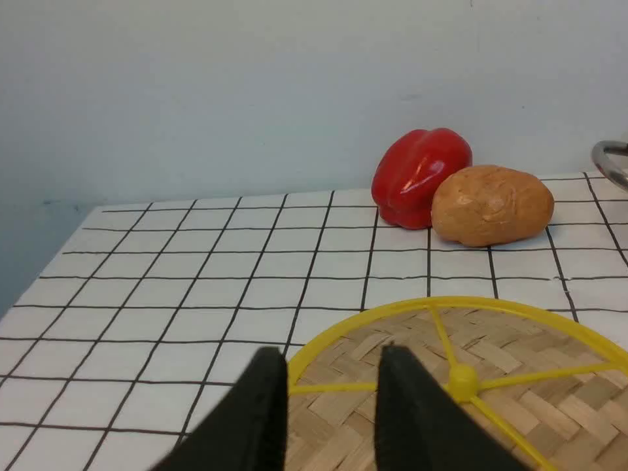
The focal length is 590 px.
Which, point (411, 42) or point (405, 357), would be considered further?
point (411, 42)

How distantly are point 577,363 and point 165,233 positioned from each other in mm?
373

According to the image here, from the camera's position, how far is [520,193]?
448 millimetres

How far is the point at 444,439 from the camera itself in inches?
3.18

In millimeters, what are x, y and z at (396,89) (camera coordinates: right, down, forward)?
(76, -134, 541)

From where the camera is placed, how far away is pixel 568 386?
0.310 m

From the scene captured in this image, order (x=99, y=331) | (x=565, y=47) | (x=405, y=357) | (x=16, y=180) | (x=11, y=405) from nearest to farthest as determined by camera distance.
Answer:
(x=405, y=357) → (x=11, y=405) → (x=99, y=331) → (x=565, y=47) → (x=16, y=180)

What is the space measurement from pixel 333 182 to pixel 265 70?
0.129 m

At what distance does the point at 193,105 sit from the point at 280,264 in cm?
18.8

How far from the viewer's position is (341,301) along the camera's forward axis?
0.435 m

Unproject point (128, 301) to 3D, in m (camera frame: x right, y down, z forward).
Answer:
(-0.146, 0.052, 0.465)

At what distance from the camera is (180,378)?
0.384 m

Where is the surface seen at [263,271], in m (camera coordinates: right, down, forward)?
(-0.041, 0.029, 0.482)

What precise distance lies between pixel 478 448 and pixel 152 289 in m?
0.426

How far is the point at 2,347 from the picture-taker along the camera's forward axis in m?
0.435

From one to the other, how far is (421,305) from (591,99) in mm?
281

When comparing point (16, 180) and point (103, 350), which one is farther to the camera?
point (16, 180)

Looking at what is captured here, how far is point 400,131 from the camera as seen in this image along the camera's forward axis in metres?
0.562

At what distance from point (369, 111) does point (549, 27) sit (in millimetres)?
167

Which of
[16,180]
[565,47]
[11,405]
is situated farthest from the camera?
[16,180]

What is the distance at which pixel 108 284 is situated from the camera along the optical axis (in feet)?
1.612

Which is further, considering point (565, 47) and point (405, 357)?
point (565, 47)

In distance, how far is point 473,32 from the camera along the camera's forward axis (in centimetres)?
50.8
